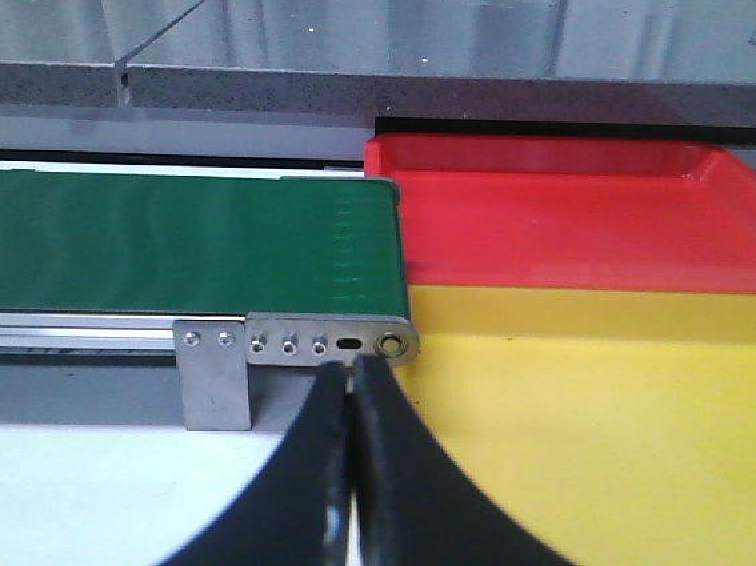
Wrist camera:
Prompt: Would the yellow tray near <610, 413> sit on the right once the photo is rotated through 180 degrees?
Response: no

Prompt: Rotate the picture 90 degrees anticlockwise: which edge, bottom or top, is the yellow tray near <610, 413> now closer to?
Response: top

